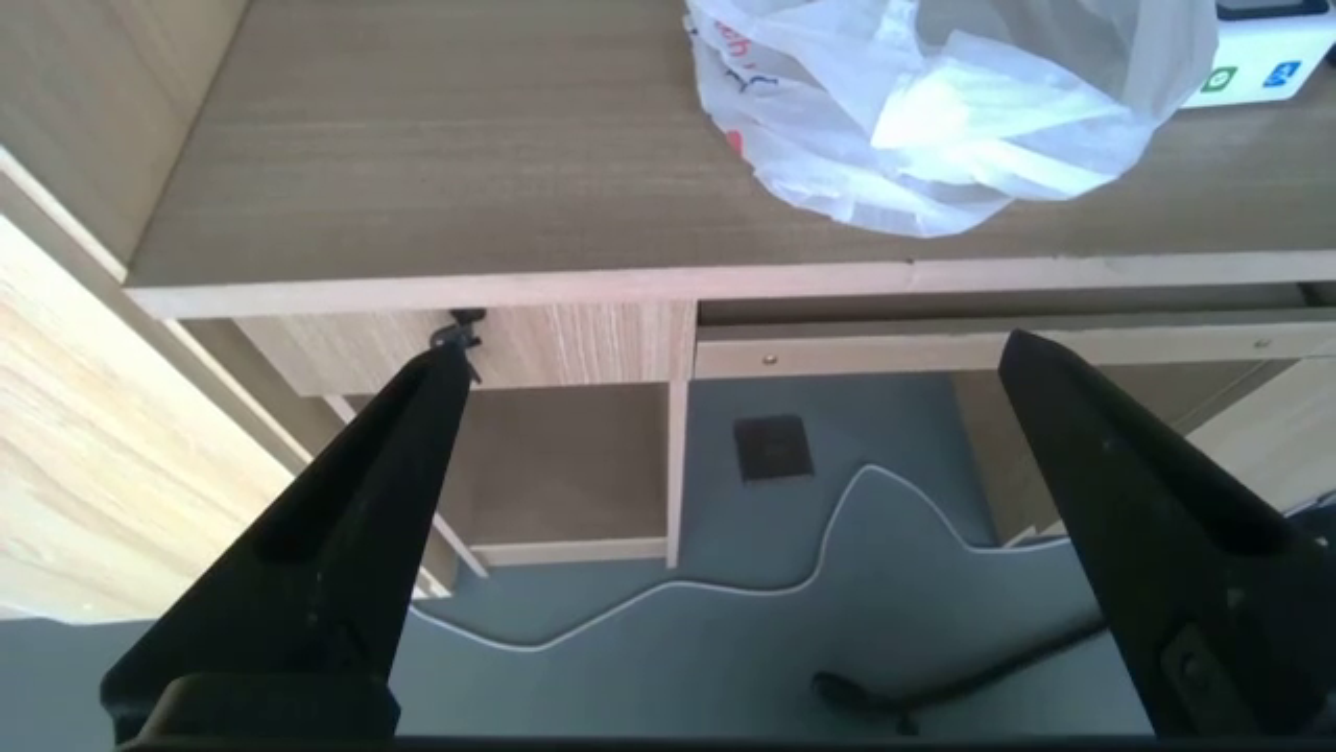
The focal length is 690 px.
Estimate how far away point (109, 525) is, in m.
0.597
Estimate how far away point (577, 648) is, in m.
0.933
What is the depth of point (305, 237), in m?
0.387
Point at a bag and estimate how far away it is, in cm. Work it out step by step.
Pixel: (911, 113)
Opposite edges: (712, 119), (1165, 119)
Apparent span = 1165 − 712 = 453 px
True span ≈ 23.5 cm
Depth = focal length × true span / apparent span = 690 × 23.5 / 453 = 35.8 cm
